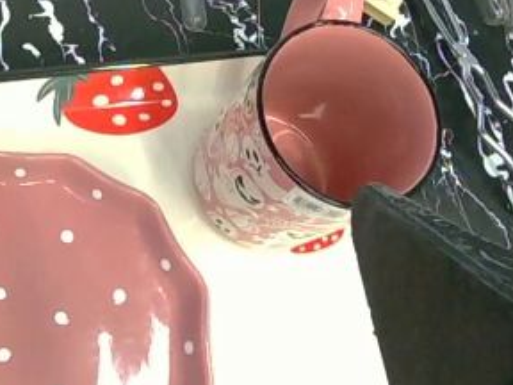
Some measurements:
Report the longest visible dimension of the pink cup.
12.4 cm
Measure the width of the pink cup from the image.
8.4 cm
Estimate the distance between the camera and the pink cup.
37.3 cm
